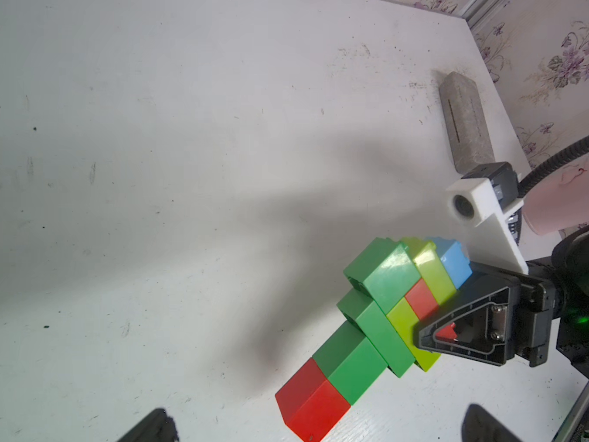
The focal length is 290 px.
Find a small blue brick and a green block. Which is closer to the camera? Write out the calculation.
Small blue brick: at (450, 251), depth ≈ 23.2 cm
Green block: at (380, 272), depth ≈ 20.5 cm
Depths: 20.5 < 23.2
Closer to the camera: green block
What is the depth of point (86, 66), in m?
0.250
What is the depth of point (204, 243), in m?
0.262
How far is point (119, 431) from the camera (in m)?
0.204
